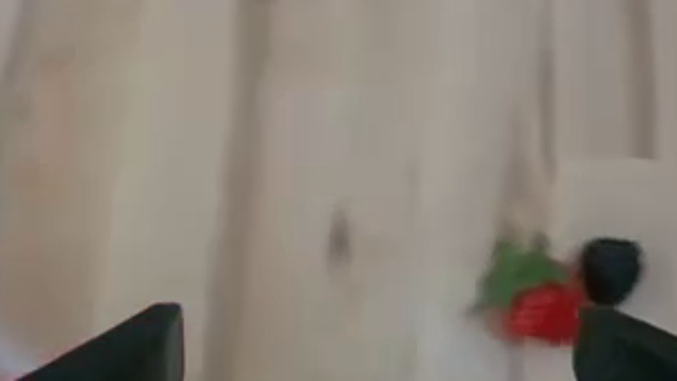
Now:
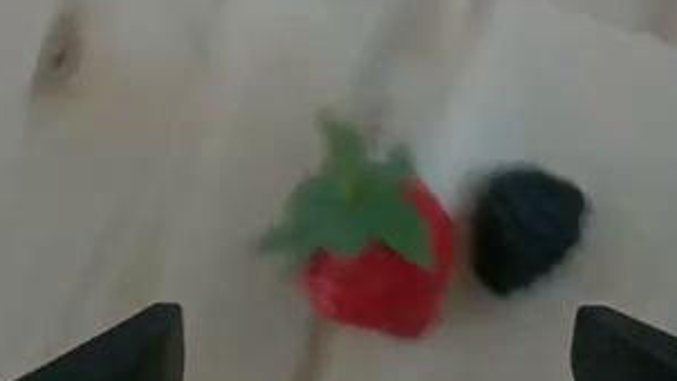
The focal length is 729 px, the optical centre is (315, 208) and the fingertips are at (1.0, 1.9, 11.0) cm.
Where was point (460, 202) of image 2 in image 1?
[573, 262]
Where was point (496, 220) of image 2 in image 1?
[594, 267]
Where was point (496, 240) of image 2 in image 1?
[597, 279]
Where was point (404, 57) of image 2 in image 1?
[519, 198]
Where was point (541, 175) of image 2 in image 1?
[612, 239]
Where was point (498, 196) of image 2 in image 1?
[593, 254]
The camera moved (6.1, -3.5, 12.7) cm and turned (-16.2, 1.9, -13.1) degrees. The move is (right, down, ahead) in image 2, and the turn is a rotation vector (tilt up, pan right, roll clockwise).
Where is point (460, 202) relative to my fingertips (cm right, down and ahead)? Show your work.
Same point in image 1: (573, 262)
Lens distortion: small
With the camera's turn undone = (573, 262) rotated by (16.2, -1.9, 13.1) degrees = (553, 111)
Shift in x = 553 − 460 = 93 px
Pixels from centre = 553 − 315 = 238 px
Depth = (focal length × move right − pixels from centre × move ahead) / shift = (729 × 6.1 − 238 × 12.7) / 93 = (4446.9 − 3022.6) / 93 = 1424.3 / 93 = 15.3 cm
Right of the camera = (x − centre x) × depth / focal length = (460 − 315) × 15.3 / 729 = 3.0 cm
Down from the camera = (y − centre y) × depth / focal length = (202 − 208) × 15.3 / 729 = -0.1 cm
Offset = (right, down, depth) − fingertips = (3.0, -0.1, 15.3) − (1.0, 1.9, 11.0) = (2.0, -2.0, 4.3) cm
Between the fingers? no
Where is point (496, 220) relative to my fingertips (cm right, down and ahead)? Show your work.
Same point in image 1: (594, 267)
Lens distortion: small
With the camera's turn undone = (594, 267) rotated by (16.2, -1.9, 13.1) degrees = (571, 121)
Shift in y = 121 − 220 = -99 px
Pixels from centre = 121 − 208 = -87 px
Depth = (focal length × move down − pixels from centre × move ahead) / shift = (729 × (-3.5) − (-87) × 12.7) / (-99) = (-2551.5 − (-1104.9)) / (-99) = -1446.6 / (-99) = 14.6 cm
Right of the camera = (x − centre x) × depth / focal length = (496 − 315) × 14.6 / 729 = 3.6 cm
Down from the camera = (y − centre y) × depth / focal length = (220 − 208) × 14.6 / 729 = 0.2 cm
Offset = (right, down, depth) − fingertips = (3.6, 0.2, 14.6) − (1.0, 1.9, 11.0) = (2.6, -1.7, 3.6) cm
Between the fingers? no
